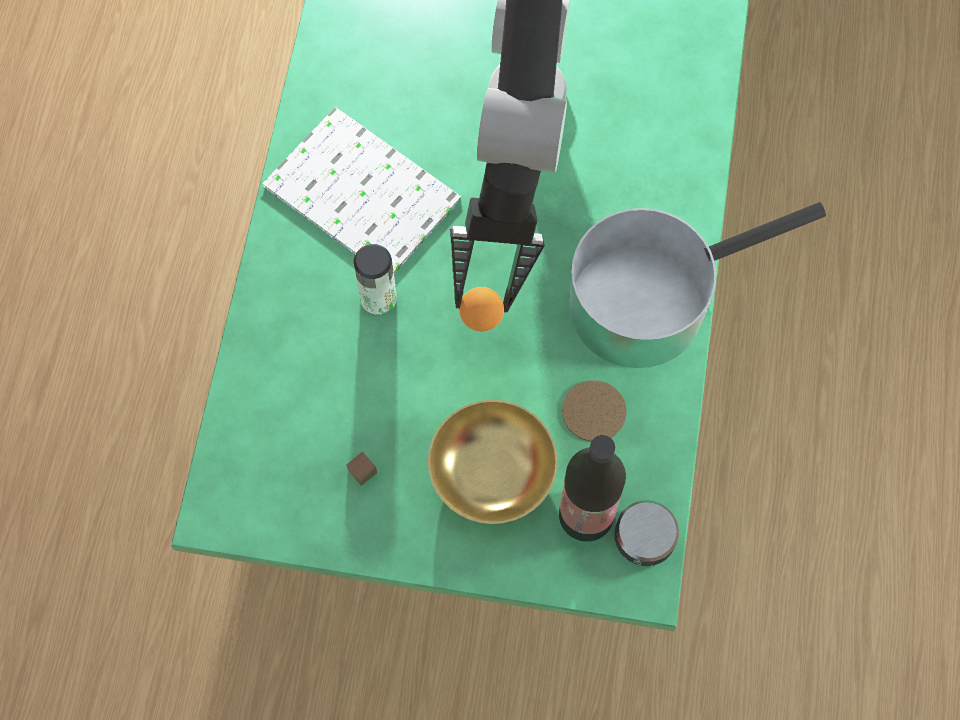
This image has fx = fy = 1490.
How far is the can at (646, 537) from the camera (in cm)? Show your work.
True span ≈ 8.7 cm
Opposite edges: (646, 501), (646, 565)
Span in pixels = 565 - 501 = 64 px
Distance from the camera = focal length × true span / span in pixels = 1490 × 8.7 / 64 = 202.5 cm
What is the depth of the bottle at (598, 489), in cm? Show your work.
True span ≈ 7.2 cm
Opposite edges: (564, 483), (621, 493)
Span in pixels = √((621 - 564)² + (493 - 483)²) = 58 px
Distance from the camera = focal length × true span / span in pixels = 1490 × 7.2 / 58 = 185.0 cm
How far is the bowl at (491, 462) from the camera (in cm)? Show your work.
True span ≈ 17.7 cm
Opposite edges: (428, 462), (557, 462)
Span in pixels = 557 - 428 = 129 px
Distance from the camera = focal length × true span / span in pixels = 1490 × 17.7 / 129 = 204.4 cm
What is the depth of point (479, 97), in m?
2.288
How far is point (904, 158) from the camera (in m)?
2.996
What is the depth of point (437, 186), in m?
2.219
